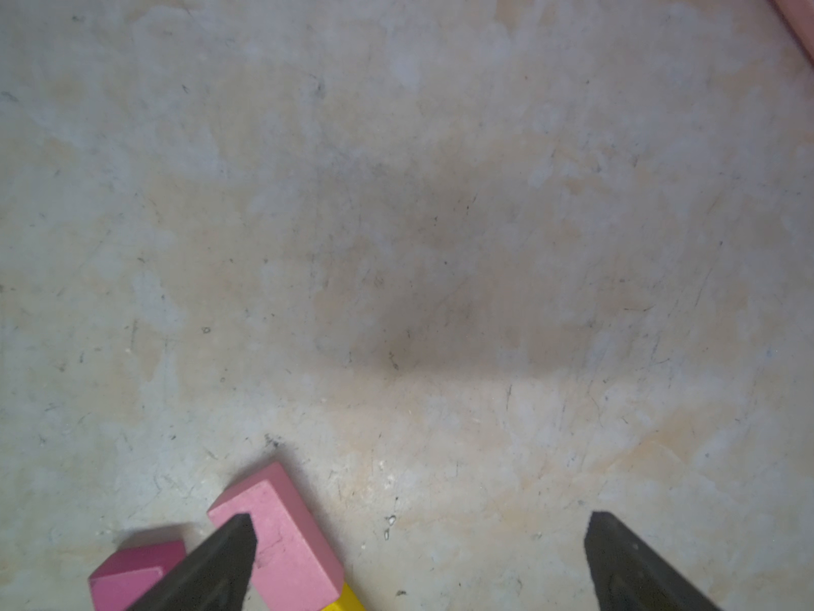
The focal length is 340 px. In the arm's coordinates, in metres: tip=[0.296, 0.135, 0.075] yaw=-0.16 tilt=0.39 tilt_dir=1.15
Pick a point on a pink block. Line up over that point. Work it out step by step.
Pink block: at (290, 550)
Going straight down, the gripper lands at: (412, 426)
Offset right in the image ≈ -0.051 m
Offset up in the image ≈ -0.043 m
Image right, in the arm's axes = (cos(yaw), sin(yaw)) = (cos(-0.16), sin(-0.16)) = (0.987, -0.159)
Image up, in the arm's axes = (-sin(yaw), cos(yaw)) = (0.159, 0.987)
Move = offset right × image right + offset up × image up = -0.051 × (0.987, -0.159) + (-0.043) × (0.159, 0.987) = (-0.057, -0.034) m
Target = tip + move = (0.296, 0.135) + (-0.057, -0.034) = (0.239, 0.101) m
Length of the move = √((-0.057)² + (-0.034)²) = 0.066 m
Already lined up (within 0.02 m)? 0.066 ≥ 0.02, so no
